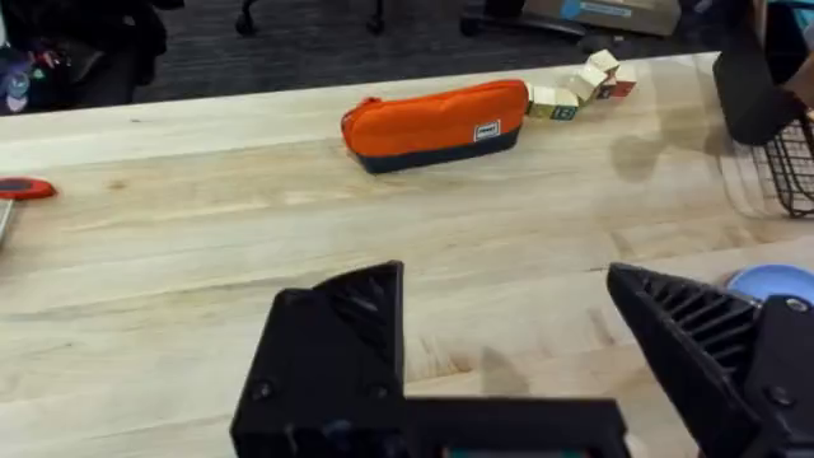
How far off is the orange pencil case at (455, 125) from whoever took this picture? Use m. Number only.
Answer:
0.552
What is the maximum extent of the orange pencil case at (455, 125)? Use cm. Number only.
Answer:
22.7
